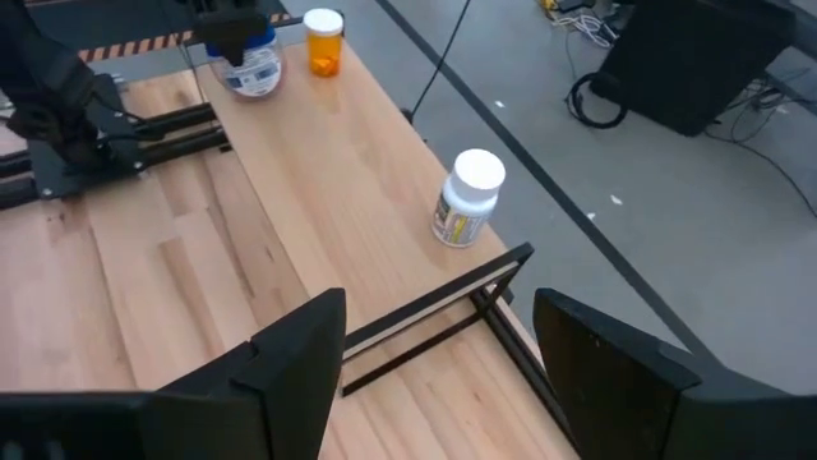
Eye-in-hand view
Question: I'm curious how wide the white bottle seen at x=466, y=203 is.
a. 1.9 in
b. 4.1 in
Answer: a.

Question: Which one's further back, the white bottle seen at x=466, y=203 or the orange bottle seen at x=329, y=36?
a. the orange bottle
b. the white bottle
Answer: a.

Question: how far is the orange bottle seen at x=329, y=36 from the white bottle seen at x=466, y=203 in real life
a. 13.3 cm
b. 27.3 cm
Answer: b.

